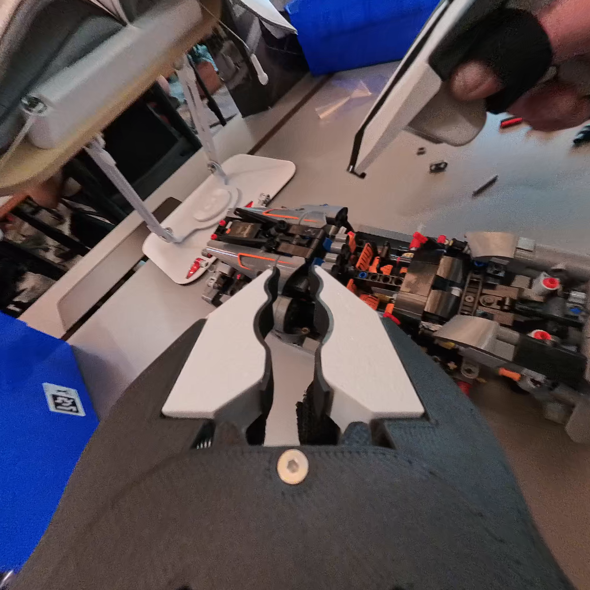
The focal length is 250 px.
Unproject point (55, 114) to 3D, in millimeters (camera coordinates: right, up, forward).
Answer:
(-163, 123, 169)

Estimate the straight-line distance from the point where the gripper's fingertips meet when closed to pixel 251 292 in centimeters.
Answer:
4.9

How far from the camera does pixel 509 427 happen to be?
13.4 cm

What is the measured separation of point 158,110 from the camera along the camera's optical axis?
1.004 meters

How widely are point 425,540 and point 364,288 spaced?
15.3 centimetres

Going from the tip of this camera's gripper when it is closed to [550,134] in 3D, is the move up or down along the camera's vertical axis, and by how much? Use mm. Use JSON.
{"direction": "up", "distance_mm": 125}

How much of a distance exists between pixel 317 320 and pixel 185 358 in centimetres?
5.4

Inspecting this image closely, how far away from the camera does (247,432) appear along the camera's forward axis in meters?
0.182

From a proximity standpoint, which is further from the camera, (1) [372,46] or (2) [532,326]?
(1) [372,46]

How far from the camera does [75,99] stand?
17.6 centimetres

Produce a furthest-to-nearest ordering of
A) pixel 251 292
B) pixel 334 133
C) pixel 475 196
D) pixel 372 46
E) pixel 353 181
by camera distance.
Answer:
1. pixel 372 46
2. pixel 334 133
3. pixel 353 181
4. pixel 475 196
5. pixel 251 292

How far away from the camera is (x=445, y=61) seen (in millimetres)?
125

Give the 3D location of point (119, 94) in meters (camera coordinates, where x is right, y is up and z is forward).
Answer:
(-0.144, 0.165, 0.204)

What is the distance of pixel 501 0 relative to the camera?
0.350 feet

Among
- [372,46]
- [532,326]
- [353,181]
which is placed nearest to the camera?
[532,326]

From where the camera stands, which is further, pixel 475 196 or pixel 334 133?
pixel 334 133

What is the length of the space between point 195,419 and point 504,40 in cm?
20.3

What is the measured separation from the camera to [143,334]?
0.930ft

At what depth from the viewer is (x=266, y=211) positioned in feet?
0.679

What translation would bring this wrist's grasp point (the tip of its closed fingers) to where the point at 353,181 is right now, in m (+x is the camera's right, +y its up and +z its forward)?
(0.066, 0.114, 0.130)

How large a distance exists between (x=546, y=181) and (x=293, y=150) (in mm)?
291

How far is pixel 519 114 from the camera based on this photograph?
162mm

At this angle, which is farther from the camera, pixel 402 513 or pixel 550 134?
pixel 550 134

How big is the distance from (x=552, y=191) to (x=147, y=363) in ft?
1.278

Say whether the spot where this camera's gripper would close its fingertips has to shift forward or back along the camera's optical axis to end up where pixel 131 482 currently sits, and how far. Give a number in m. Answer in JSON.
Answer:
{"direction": "back", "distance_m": 0.101}

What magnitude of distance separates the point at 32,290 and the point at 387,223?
3.157 m

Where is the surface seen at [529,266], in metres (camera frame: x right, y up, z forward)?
(0.125, 0.015, 0.132)
